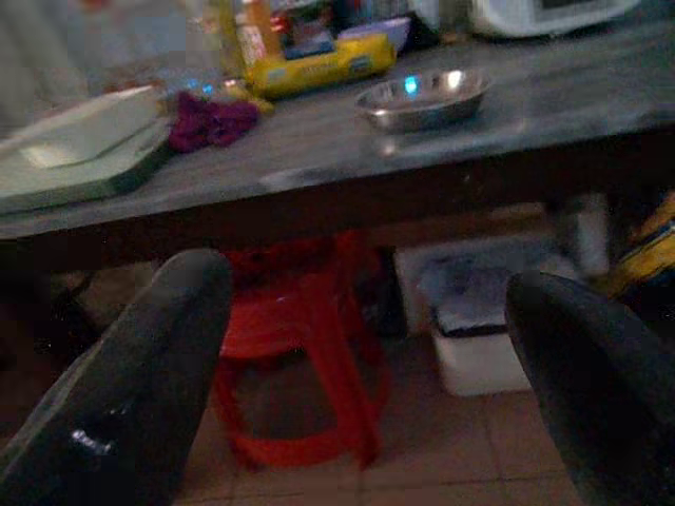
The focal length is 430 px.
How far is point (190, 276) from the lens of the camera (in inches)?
3.27

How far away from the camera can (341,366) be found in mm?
764

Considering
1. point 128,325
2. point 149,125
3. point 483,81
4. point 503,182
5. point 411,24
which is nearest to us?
point 128,325

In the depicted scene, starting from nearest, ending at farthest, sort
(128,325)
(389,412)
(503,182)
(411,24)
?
(128,325), (503,182), (411,24), (389,412)

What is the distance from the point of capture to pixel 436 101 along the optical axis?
1.688 ft

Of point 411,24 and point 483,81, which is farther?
point 411,24

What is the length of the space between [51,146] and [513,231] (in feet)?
2.98

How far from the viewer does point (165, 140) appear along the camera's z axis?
559 mm

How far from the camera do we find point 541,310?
87mm

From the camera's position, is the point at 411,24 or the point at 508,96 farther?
the point at 411,24

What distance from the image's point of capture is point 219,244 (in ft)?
1.55

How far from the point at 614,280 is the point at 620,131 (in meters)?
0.65

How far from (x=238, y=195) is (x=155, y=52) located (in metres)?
0.73

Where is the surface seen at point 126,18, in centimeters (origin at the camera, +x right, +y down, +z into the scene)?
(-47.2, -51.4, 92.9)

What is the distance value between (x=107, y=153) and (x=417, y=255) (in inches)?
26.63

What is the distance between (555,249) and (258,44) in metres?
0.75

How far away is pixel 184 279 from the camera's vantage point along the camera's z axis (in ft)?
0.27

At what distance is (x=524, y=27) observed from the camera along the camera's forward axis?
0.68 metres

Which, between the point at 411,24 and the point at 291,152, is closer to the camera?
the point at 291,152

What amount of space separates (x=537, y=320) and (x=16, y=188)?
59.6 cm

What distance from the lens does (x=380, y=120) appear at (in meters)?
0.46

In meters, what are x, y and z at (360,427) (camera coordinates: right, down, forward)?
(0.037, 0.348, 0.848)

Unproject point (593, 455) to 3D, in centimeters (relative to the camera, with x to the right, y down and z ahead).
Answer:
(4.2, 3.4, 7.1)
